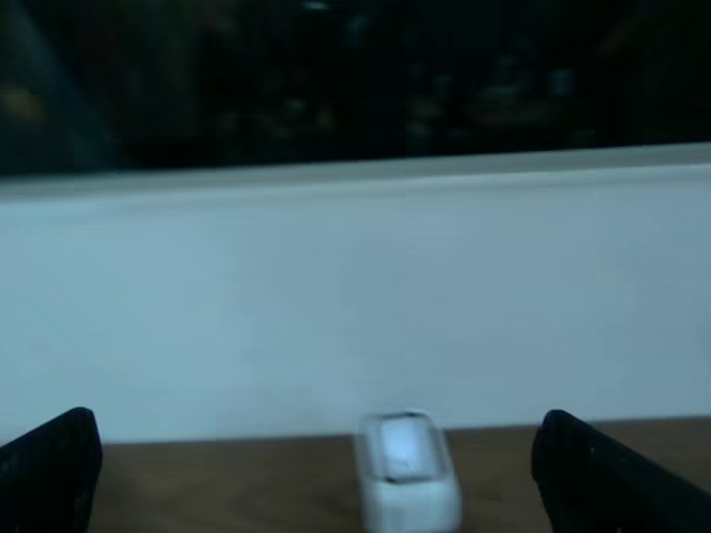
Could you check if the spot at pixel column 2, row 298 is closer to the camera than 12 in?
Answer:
no
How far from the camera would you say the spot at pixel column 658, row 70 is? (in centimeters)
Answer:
~54.7 cm
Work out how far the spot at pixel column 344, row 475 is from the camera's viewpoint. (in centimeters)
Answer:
~61.9 cm
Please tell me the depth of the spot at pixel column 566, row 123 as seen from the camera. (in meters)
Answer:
~0.562 m
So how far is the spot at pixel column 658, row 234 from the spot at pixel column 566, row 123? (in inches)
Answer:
~6.5 in
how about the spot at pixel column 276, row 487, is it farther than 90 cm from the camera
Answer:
no
